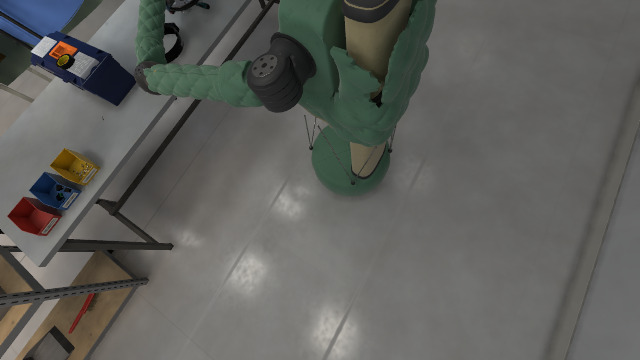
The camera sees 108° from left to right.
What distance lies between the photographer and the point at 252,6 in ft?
7.72

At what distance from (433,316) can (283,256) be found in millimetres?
978

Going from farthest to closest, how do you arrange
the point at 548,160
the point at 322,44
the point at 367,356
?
1. the point at 548,160
2. the point at 367,356
3. the point at 322,44

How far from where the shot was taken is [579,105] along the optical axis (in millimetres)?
1601

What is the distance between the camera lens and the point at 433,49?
189.9 cm

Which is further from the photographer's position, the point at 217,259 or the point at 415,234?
the point at 217,259

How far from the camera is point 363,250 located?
1.54m

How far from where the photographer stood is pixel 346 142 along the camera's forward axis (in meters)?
1.54

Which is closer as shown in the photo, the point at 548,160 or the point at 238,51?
the point at 548,160

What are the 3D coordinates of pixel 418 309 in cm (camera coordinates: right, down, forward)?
(58.4, 76.8, 139.8)

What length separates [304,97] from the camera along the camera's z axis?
850 mm

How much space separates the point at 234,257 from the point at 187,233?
427mm

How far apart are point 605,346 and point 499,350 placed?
0.42m

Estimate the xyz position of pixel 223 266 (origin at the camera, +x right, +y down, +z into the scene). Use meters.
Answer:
(-0.673, 0.603, 1.644)

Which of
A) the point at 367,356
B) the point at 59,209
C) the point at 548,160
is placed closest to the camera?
the point at 59,209

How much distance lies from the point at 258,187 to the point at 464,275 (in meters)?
1.47

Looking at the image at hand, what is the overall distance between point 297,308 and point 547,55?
2526 mm

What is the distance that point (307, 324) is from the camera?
1.46 meters

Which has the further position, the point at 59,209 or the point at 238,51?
the point at 238,51

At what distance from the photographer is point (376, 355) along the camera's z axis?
1.36 meters

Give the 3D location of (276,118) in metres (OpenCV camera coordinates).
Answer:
(-0.356, -0.504, 1.931)

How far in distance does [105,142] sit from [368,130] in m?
1.26

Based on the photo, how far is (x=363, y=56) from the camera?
0.58 metres
